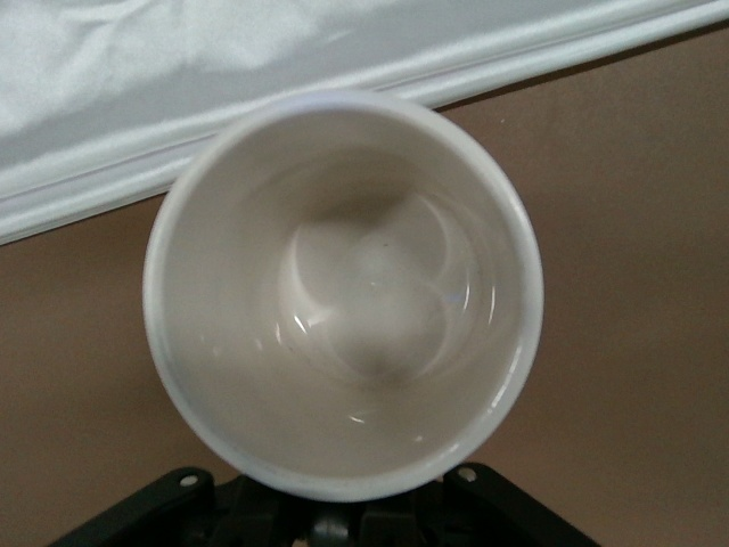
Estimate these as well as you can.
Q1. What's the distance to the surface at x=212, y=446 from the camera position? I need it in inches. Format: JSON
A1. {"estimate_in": 4.2}

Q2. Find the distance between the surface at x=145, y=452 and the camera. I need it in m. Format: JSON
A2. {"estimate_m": 0.289}

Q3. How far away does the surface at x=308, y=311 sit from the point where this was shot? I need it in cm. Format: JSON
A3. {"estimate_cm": 18.5}

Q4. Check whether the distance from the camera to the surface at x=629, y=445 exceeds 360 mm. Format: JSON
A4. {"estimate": false}

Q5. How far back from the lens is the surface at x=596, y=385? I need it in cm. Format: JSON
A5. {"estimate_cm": 26.1}

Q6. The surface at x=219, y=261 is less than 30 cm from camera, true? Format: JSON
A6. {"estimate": true}

